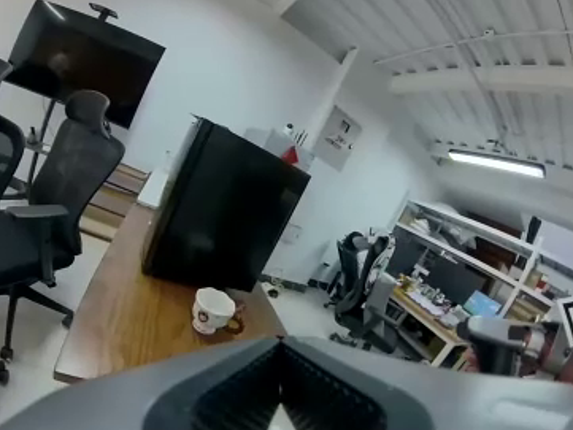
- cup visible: yes
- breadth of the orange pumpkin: not found
